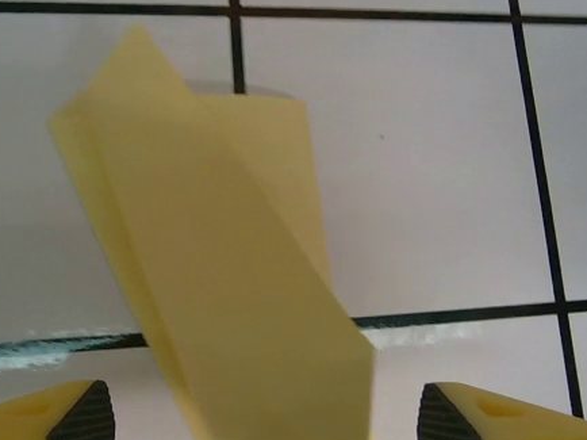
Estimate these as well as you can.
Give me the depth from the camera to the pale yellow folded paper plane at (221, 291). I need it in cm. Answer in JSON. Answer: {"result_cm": 15.2}
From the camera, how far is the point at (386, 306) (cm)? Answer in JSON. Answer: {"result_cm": 16.4}
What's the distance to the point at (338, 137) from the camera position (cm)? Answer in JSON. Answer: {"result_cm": 17.0}
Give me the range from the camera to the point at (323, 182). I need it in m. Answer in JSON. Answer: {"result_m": 0.166}
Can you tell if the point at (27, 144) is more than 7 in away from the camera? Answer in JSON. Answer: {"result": false}
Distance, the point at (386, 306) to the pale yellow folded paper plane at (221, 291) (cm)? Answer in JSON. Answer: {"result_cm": 5.0}
